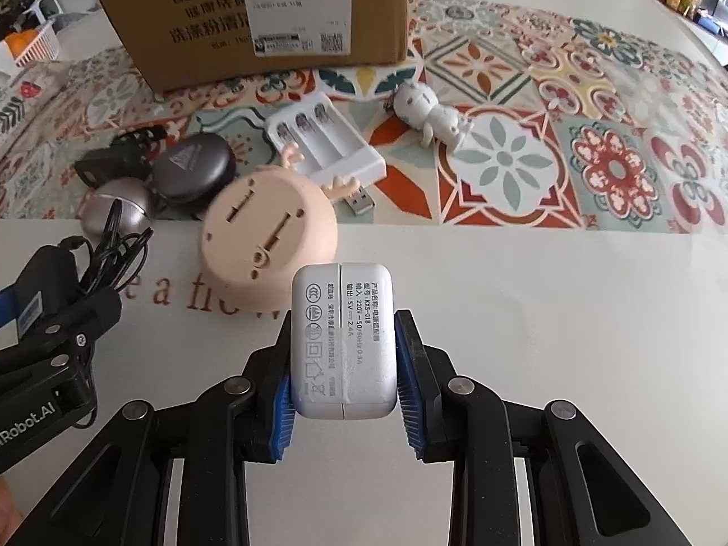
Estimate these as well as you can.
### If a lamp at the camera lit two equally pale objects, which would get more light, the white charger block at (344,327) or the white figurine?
the white charger block

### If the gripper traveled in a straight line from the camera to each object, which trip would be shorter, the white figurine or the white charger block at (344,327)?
the white charger block

